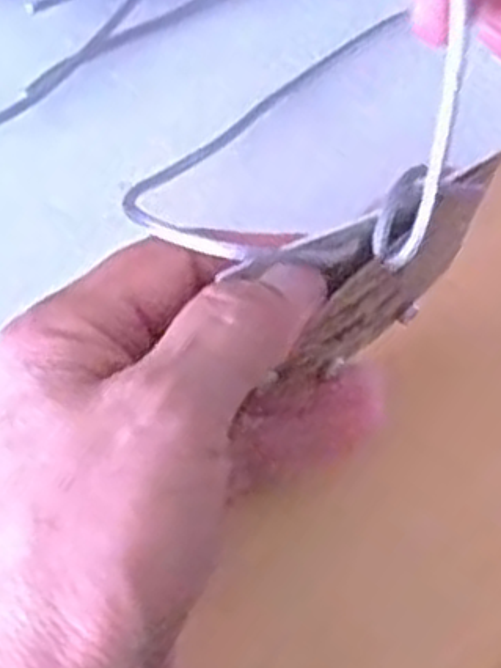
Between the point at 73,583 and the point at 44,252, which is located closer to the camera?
the point at 73,583

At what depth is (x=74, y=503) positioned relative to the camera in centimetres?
20.8

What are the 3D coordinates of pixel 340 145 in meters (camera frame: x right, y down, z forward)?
(0.028, -0.058, 0.347)

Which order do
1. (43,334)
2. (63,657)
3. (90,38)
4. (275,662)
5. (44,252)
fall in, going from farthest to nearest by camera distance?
(90,38), (44,252), (275,662), (43,334), (63,657)

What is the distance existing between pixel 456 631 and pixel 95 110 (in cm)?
19.0

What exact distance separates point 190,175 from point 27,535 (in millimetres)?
156

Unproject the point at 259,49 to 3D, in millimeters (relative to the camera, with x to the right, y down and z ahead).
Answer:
(3, -92, 361)

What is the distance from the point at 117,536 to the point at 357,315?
0.348 feet

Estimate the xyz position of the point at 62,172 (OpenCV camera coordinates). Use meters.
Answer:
(-0.057, -0.049, 0.334)

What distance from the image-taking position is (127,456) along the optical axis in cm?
21.1

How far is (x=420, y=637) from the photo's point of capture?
29.2 cm

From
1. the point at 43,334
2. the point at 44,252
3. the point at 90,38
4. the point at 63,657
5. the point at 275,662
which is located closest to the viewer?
the point at 63,657

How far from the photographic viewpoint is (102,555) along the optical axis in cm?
20.5

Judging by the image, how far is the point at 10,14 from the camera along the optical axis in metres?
0.364

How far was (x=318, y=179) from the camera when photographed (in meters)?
0.344

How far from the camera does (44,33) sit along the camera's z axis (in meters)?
0.360

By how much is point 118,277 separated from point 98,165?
100mm

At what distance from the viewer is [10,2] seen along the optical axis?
366 mm

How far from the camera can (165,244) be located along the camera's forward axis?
250 mm

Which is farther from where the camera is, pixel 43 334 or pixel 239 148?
pixel 239 148

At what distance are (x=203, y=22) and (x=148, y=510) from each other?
0.688 feet

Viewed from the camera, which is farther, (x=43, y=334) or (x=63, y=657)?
(x=43, y=334)

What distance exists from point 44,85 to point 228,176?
0.219 feet
